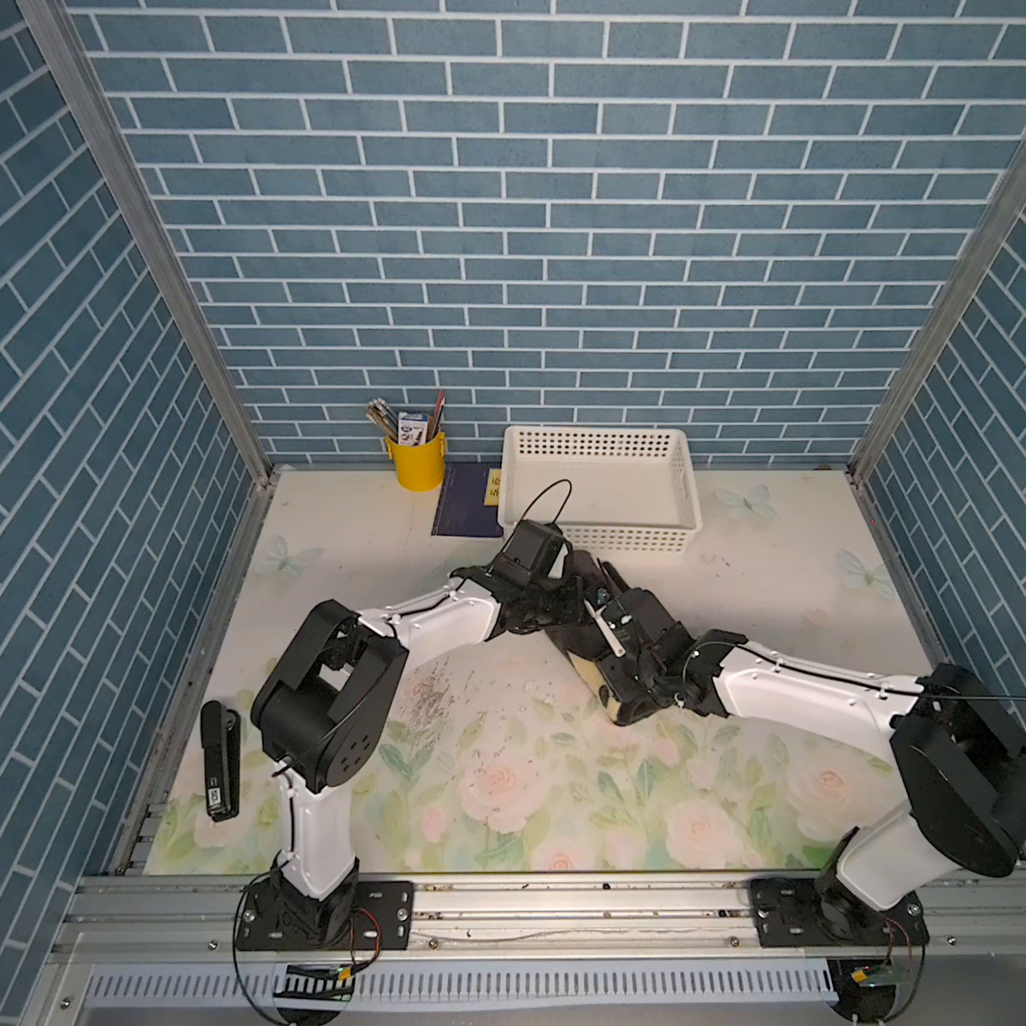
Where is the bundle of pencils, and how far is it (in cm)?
(377, 410), 107.4 cm
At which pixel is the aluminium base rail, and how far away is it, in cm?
(669, 951), 73.2 cm
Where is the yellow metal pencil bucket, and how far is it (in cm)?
(419, 468), 116.5 cm
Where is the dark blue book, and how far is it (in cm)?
(464, 482), 119.7 cm
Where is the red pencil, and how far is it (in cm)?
(440, 401), 112.8 cm
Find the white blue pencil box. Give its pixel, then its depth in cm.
(413, 427), 107.0 cm
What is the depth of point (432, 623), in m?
0.597
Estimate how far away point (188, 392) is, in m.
1.016
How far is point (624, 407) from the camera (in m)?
1.157
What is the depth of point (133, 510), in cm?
87.4
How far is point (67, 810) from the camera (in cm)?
75.1
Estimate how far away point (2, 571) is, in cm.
65.9
